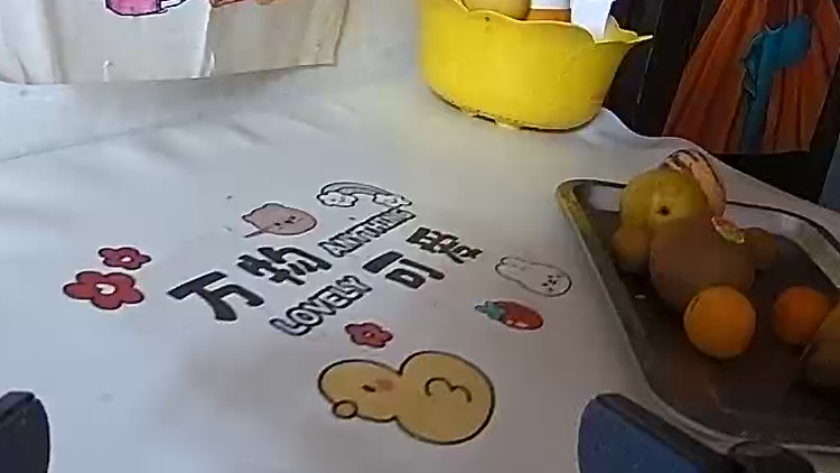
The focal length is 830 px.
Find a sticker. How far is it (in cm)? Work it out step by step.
Location: (439, 400)
Opposite edges: (324, 369), (492, 411)
Size in pixels = sqrt((492 - 324)^2 + (411 - 369)^2) = 173 px
Actual size ≈ 6.4 cm
Depth = focal length * actual size / size in pixels = 830 * 6.4 / 173 = 30.7 cm
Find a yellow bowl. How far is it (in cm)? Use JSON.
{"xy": [514, 72], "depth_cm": 65.5}
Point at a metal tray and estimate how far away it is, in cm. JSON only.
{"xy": [738, 400], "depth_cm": 32.3}
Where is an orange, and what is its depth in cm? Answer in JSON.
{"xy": [719, 320], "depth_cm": 35.1}
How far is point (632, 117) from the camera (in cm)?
102.7
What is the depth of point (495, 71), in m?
0.66
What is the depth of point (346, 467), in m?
0.25
